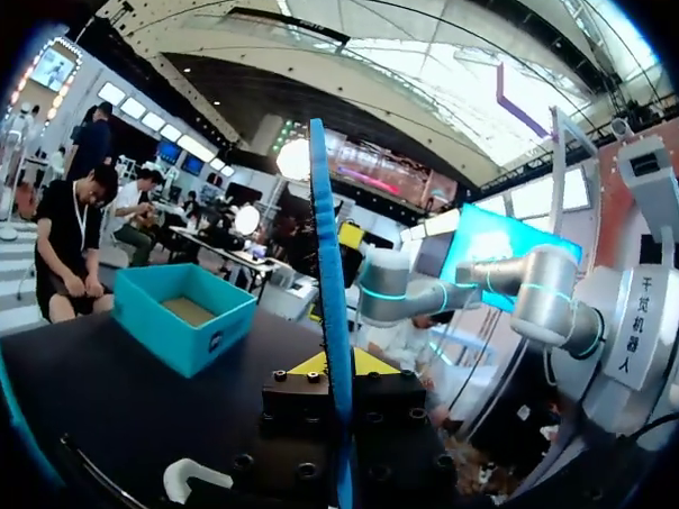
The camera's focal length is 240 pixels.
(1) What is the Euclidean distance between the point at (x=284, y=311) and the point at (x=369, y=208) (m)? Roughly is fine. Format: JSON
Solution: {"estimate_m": 4.9}
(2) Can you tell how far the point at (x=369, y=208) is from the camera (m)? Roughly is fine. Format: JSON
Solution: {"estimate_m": 6.8}
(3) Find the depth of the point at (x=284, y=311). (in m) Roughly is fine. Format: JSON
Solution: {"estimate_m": 2.6}
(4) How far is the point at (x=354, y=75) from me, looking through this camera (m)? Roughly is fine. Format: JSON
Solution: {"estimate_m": 4.3}
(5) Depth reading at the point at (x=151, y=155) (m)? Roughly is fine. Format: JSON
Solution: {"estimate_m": 4.5}
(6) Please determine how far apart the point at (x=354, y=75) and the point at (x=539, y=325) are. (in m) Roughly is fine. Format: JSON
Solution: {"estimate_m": 5.8}
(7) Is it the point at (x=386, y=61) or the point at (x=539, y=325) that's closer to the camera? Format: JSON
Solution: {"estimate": "point at (x=539, y=325)"}
